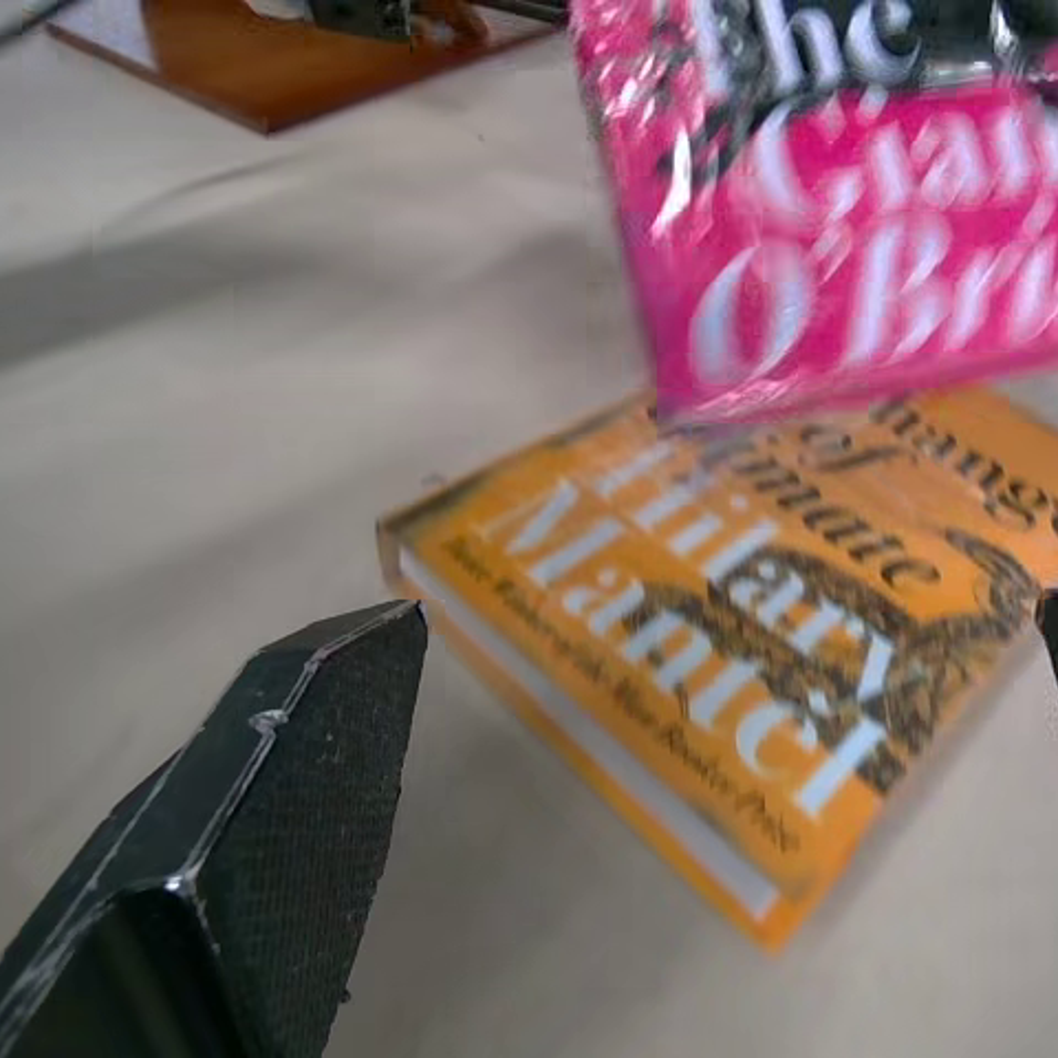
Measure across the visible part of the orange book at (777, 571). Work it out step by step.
Real size ≈ 15.2 cm
Edge pixels: (591, 419), (956, 718)
Size in the image = √((956 - 591)² + (718 - 419)²) = 472 px
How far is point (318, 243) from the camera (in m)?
0.39
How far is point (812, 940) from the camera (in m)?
0.22
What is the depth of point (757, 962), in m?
0.22
